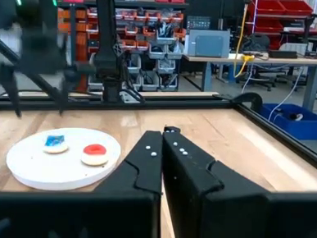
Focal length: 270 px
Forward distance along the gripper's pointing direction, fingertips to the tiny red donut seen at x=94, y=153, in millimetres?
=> 296 millimetres
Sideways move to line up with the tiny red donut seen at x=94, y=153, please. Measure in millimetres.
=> left 81 millimetres
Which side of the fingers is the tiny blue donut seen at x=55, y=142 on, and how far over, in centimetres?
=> left 16 centimetres
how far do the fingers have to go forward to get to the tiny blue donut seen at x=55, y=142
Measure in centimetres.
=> 34 centimetres
